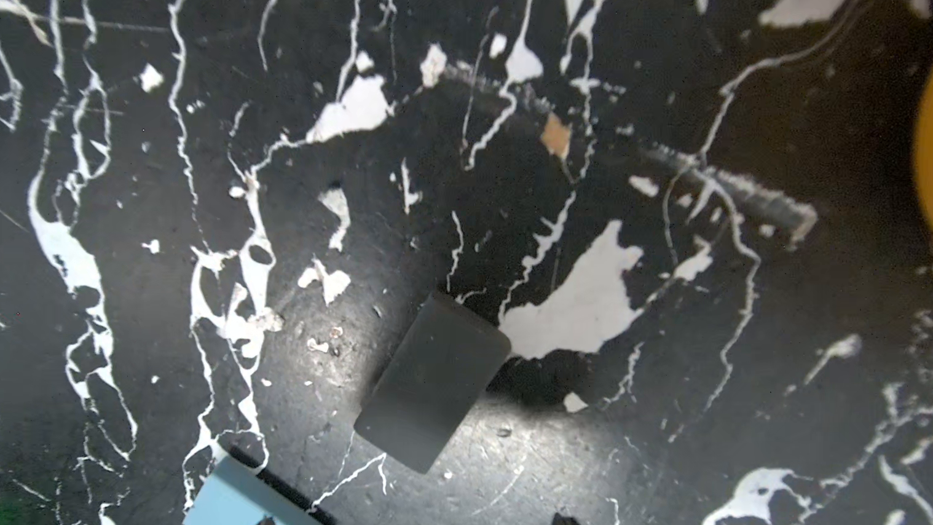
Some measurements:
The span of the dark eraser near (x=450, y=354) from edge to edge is 2.4 centimeters.
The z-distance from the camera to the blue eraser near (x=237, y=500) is 13.1 centimeters.
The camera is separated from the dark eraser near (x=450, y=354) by 10.8 centimeters.
